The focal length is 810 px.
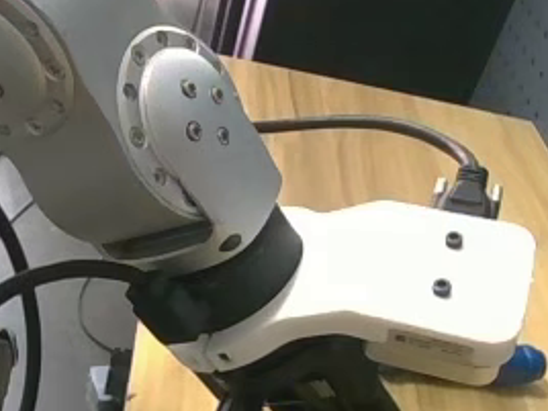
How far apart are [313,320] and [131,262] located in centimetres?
5.6

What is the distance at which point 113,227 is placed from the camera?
0.22 m

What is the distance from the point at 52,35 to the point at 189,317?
3.61 inches

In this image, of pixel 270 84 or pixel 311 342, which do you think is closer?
pixel 311 342

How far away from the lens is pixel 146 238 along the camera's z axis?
0.749ft

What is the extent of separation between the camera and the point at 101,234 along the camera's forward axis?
0.23 metres

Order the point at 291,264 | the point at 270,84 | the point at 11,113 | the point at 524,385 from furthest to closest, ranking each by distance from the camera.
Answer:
1. the point at 270,84
2. the point at 524,385
3. the point at 291,264
4. the point at 11,113

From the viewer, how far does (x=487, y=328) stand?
0.708 ft

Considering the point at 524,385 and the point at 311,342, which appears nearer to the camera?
the point at 311,342

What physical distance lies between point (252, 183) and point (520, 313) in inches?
3.25

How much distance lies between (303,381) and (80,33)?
131 mm

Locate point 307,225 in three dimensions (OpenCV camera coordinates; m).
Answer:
(0.010, 0.007, 0.253)

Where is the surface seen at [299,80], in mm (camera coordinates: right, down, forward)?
(19, -94, 629)

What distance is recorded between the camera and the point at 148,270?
0.23m

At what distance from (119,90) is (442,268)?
10.2 centimetres

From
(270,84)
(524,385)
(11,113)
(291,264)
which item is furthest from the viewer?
(270,84)

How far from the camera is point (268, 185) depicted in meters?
0.24

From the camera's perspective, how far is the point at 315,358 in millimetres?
252

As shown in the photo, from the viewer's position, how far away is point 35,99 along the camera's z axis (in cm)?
19.5

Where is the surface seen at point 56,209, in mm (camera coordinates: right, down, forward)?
(-61, 1, 221)

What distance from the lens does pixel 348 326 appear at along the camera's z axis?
22.8 cm

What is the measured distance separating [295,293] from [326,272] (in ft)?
0.04

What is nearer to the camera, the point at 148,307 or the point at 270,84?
the point at 148,307
